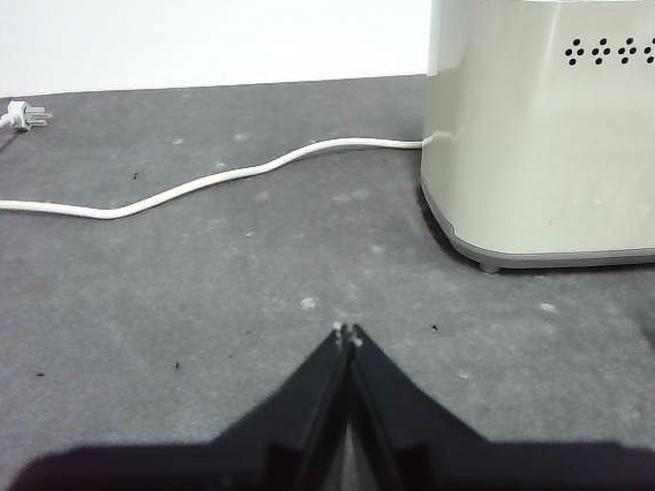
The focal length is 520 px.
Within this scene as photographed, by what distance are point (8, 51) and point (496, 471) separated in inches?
33.03

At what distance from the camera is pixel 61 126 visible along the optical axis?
0.617 metres

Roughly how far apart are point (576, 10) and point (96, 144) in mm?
484

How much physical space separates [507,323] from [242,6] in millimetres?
579

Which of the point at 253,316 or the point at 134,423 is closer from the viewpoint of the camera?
the point at 134,423

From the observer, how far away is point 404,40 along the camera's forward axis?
738 millimetres

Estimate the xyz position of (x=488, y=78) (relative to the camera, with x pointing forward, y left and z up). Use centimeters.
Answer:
(27.7, -8.6, 8.9)

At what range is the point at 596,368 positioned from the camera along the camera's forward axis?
0.275 meters

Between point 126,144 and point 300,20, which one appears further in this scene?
point 300,20

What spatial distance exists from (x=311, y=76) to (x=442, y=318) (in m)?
0.537

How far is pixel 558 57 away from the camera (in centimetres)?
25.7

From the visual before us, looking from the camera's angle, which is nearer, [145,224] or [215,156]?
[145,224]

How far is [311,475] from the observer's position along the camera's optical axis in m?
0.083

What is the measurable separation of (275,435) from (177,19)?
728 mm

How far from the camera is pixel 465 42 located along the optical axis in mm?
285

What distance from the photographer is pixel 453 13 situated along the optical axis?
0.294 meters

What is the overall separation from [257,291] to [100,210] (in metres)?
0.175

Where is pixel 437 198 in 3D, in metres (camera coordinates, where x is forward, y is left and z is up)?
(0.365, -0.077, 0.033)

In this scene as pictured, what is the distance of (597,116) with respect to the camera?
0.895 ft

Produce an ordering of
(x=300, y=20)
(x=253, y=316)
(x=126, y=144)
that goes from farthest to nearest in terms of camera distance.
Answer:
(x=300, y=20)
(x=126, y=144)
(x=253, y=316)

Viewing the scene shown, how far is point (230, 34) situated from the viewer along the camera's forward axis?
0.716 meters

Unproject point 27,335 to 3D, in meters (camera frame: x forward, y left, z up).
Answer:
(0.318, 0.176, -0.053)

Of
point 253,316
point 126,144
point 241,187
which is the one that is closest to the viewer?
point 253,316
